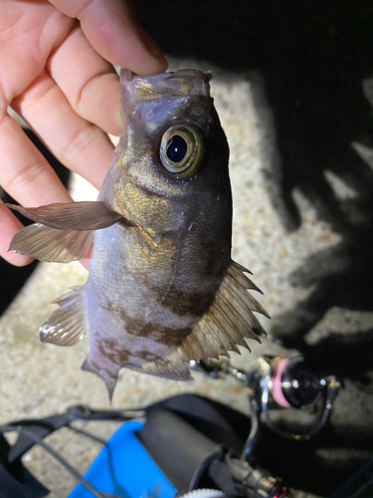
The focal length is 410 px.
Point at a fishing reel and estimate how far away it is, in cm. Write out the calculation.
Location: (280, 394)
Opposite edges: (195, 363), (329, 412)
Apparent span = sqrt((329 - 195)**2 + (412 - 363)**2) = 143 px
Actual span ~ 10.5 cm
Distance from the camera = focal length * actual span / apparent span = 410 * 10.5 / 143 = 30.1 cm
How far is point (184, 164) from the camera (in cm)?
14.8
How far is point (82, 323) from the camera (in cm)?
20.0
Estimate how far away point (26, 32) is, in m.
0.199
